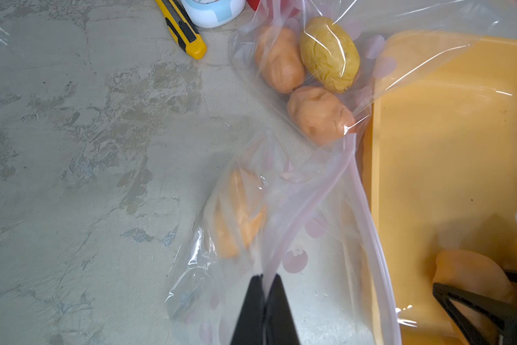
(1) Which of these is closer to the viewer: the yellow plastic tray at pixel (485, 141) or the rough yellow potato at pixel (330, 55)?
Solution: rough yellow potato
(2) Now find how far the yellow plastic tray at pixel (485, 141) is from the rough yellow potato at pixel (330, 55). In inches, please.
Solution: 10.2
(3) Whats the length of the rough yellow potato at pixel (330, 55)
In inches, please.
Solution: 3.2
